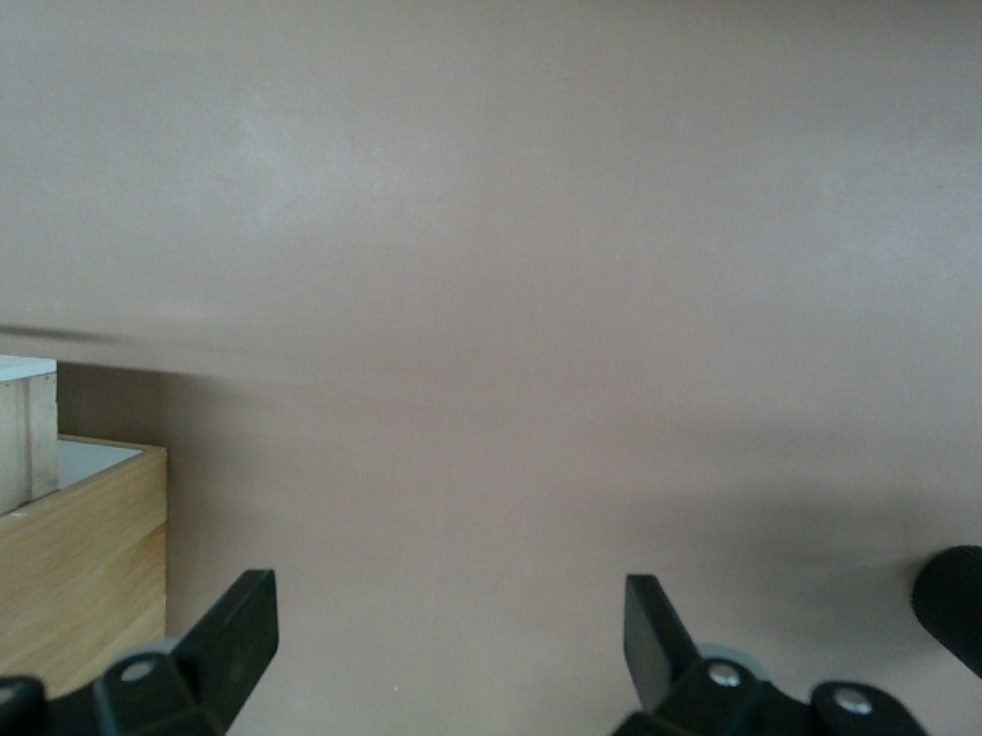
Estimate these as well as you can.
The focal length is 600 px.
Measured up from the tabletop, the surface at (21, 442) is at 15 cm.
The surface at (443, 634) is 0 cm above the tabletop.
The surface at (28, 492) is 14 cm above the tabletop.
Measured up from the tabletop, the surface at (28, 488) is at 14 cm.
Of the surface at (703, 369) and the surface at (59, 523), the surface at (59, 523) is higher.
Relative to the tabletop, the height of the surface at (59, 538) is 13 cm.
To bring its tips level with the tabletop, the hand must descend 37 cm.
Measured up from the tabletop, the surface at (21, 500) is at 15 cm.
